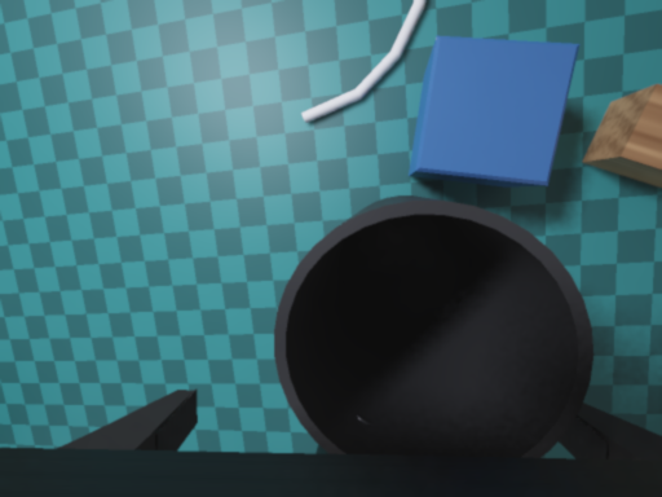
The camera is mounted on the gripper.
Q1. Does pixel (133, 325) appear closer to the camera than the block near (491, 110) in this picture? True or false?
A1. False

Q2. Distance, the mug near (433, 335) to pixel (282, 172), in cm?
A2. 11.1 centimeters

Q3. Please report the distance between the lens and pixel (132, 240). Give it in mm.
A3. 203 millimeters

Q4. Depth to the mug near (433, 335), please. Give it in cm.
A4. 16.5 centimeters

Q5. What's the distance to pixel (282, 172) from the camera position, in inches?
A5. 7.2 inches

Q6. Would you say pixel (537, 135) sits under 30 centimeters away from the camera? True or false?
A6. True

